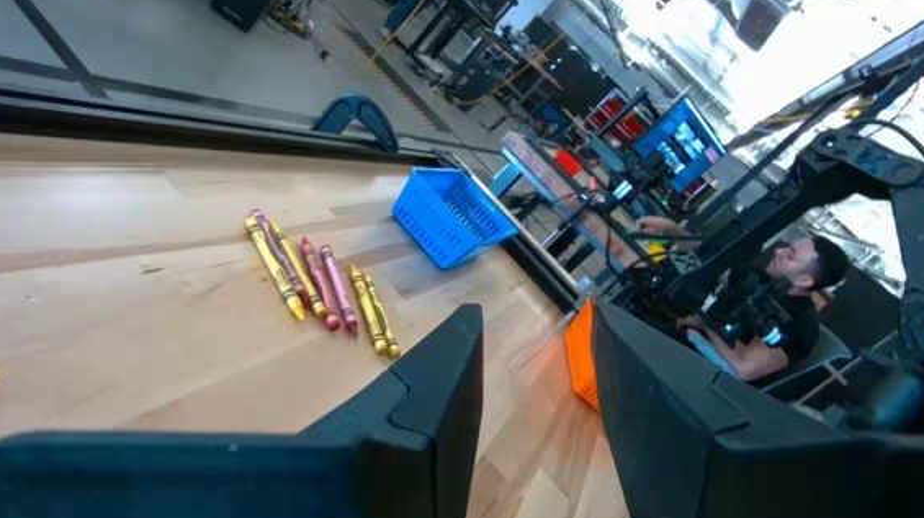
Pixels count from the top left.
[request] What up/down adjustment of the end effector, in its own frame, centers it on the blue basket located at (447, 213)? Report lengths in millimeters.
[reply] 105 mm down
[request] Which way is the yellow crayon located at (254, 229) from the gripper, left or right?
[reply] left
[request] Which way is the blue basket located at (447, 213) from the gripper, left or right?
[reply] left
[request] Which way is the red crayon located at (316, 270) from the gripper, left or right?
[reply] left
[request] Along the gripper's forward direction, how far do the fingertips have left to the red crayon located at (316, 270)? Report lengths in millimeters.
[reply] 267 mm
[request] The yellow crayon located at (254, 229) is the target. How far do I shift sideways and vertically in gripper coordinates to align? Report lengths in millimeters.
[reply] 184 mm left; 66 mm down
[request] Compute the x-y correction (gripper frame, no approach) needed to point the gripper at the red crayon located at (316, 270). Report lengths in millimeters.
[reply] 145 mm left; 101 mm down
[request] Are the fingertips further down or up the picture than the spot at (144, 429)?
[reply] up
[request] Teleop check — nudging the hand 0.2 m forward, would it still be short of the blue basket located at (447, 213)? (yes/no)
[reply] yes
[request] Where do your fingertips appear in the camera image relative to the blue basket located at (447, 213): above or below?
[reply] below
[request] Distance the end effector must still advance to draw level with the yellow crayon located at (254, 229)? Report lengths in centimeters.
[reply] 26.0 cm
